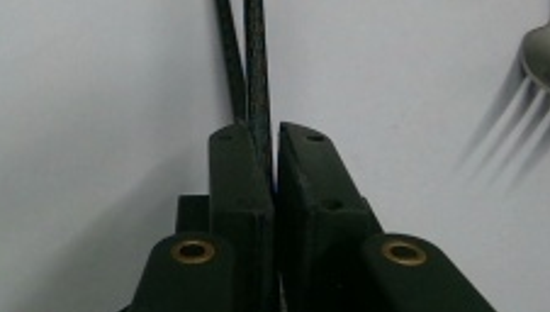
The black chopstick at pixel (x=256, y=25) is how far from the camera? [centimetres]
Around 12.6 cm
distance camera the spot at pixel (x=529, y=93)
[centimetres]
Around 16.8 cm
Depth estimate for the spot at pixel (x=229, y=64), please. [centimetres]
Around 15.0 cm
